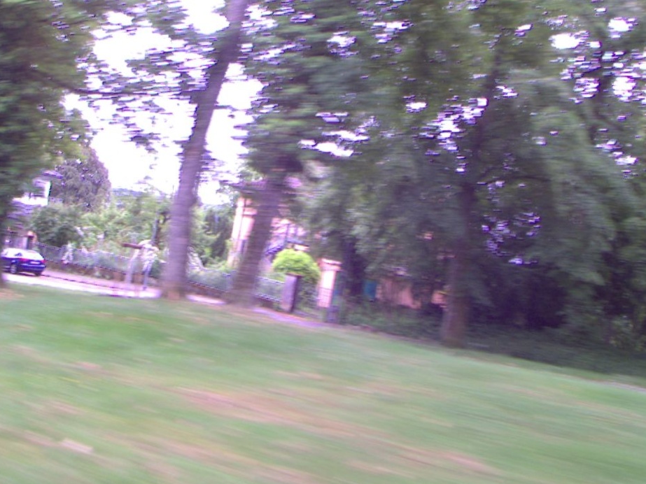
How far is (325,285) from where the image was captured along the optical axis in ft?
123

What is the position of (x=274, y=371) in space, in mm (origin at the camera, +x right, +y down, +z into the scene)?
(-516, 1317, 7196)

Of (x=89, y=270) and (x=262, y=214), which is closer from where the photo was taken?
(x=262, y=214)

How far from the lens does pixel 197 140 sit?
41.9 feet

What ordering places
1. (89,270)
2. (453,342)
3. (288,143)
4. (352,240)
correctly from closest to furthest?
(288,143) < (453,342) < (352,240) < (89,270)

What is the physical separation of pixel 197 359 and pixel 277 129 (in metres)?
4.71

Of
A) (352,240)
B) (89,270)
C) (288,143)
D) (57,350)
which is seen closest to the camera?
(57,350)

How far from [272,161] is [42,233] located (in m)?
39.2

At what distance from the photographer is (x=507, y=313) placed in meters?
29.8

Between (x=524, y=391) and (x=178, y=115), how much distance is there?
32.2ft

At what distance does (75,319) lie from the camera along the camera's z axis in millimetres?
9347

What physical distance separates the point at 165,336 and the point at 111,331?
721mm

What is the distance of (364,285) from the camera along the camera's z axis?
31.2 meters

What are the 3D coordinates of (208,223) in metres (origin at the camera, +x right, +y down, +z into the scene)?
(-8.72, -1.32, 51.96)

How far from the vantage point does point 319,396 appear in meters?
6.26

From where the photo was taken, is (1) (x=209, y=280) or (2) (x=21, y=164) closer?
(2) (x=21, y=164)

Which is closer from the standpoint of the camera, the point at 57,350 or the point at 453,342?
the point at 57,350

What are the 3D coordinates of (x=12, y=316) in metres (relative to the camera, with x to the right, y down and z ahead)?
(-4.36, 1.01, 9.48)

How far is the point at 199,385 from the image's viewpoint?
648 cm

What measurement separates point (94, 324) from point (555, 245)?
48.7 feet

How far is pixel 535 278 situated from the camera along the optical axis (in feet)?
90.2

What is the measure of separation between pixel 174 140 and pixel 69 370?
807cm

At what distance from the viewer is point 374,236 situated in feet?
84.2
